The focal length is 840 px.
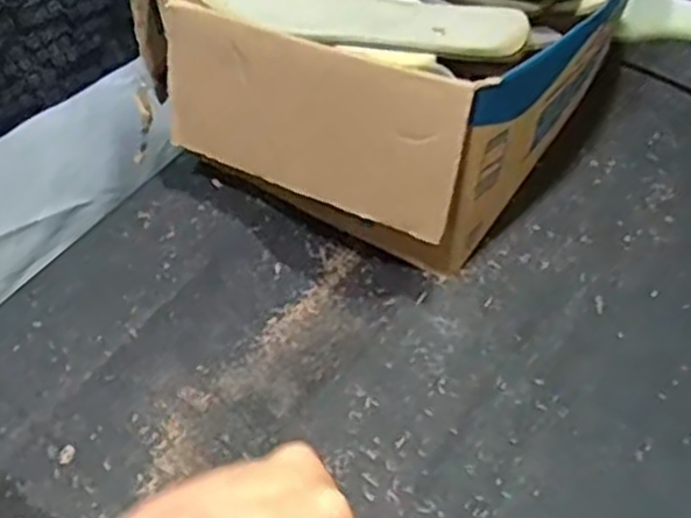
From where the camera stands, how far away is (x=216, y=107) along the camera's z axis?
0.600m

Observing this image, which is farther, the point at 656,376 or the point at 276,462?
the point at 656,376

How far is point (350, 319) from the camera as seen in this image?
0.629m

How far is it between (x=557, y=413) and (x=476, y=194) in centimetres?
15.1

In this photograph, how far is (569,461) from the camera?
543 mm

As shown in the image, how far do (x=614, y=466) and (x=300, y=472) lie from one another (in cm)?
34.3

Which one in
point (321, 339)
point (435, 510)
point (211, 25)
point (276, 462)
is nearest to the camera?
point (276, 462)

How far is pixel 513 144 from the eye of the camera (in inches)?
22.88

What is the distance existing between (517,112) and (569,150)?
0.187m

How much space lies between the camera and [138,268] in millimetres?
625

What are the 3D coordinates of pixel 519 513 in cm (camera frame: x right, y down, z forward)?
(9.8, 14.7, 51.6)

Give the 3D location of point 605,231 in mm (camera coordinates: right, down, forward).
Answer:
(194, -22, 669)

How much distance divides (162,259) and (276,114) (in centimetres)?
14.8

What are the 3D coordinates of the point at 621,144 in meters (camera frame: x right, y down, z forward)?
(0.225, -0.096, 0.728)

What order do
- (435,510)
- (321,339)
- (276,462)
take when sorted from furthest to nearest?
(321,339)
(435,510)
(276,462)

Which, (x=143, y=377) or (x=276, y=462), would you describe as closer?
(x=276, y=462)

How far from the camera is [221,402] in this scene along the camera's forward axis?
59.1 centimetres

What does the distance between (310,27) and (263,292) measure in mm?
204

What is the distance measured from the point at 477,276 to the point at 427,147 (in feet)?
0.458

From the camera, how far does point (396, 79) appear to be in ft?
1.685

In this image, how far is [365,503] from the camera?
51.3 centimetres

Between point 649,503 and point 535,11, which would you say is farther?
point 535,11

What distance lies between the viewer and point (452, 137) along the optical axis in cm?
52.4
